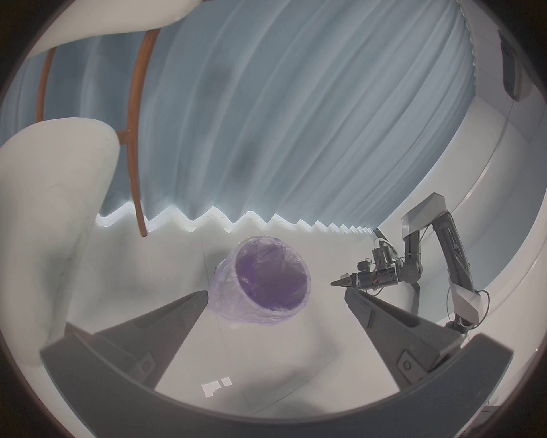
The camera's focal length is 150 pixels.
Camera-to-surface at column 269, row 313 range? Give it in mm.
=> 289
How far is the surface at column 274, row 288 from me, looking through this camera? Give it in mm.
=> 460
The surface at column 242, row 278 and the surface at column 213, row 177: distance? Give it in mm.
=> 396
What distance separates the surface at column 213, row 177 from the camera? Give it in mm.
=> 546
